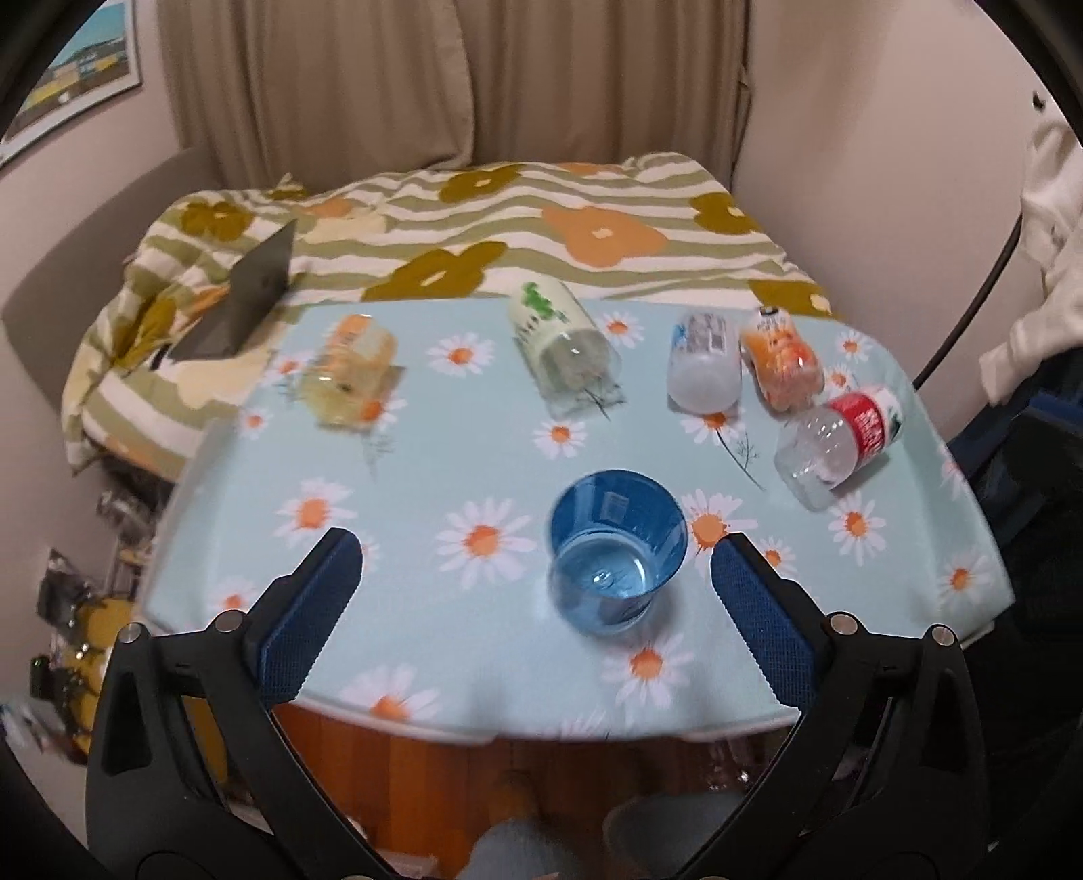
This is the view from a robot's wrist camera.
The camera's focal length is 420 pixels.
<question>Would the claim 'the white bottle at (x=704, y=361) sits to the left of the yellow jar from the camera's view' be accurate?
[A] yes
[B] no</question>
<answer>B</answer>
<question>Would it be a mistake to describe the orange bottle at (x=778, y=358) as being to the left of the green-label bottle at (x=561, y=345) in this photo?
[A] no
[B] yes</question>
<answer>B</answer>
<question>To slide the yellow jar toward the red-label bottle at (x=840, y=436), which way do I push it, left or right, from the camera's view?
[A] right
[B] left</question>
<answer>A</answer>
<question>Which object has less sideways clearance from the picture's right border, the green-label bottle at (x=561, y=345) or the orange bottle at (x=778, y=358)?
[A] the green-label bottle
[B] the orange bottle</question>
<answer>B</answer>
<question>To slide the white bottle at (x=704, y=361) away from the centre of the photo, which side of it should I push, left or right?
[A] left
[B] right</question>
<answer>A</answer>
